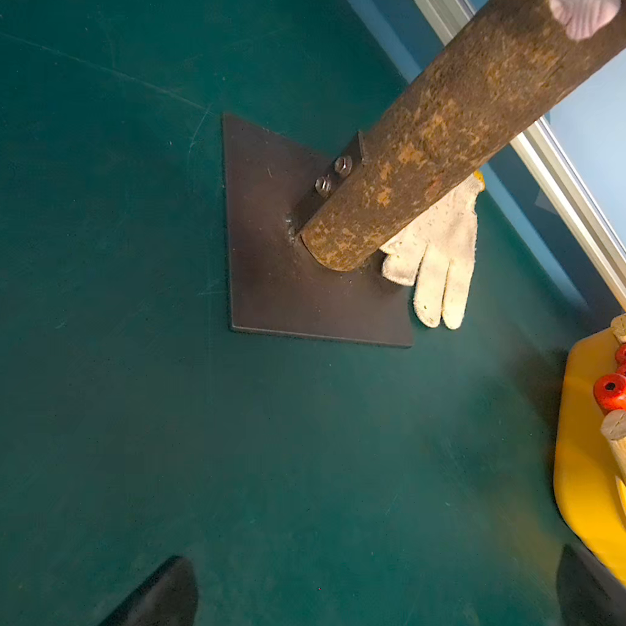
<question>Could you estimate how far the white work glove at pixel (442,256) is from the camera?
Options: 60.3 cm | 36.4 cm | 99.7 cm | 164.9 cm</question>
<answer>36.4 cm</answer>
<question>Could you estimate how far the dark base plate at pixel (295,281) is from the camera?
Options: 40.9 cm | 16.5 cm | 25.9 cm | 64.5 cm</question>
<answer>25.9 cm</answer>
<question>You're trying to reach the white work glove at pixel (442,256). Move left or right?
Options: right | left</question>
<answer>right</answer>
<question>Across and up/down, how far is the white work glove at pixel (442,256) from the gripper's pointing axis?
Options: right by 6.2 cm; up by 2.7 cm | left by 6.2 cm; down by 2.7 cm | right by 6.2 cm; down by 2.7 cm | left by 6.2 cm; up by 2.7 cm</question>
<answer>right by 6.2 cm; down by 2.7 cm</answer>
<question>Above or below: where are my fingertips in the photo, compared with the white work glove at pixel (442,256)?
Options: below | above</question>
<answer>below</answer>
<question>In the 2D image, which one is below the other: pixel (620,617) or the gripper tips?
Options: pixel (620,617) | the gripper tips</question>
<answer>pixel (620,617)</answer>
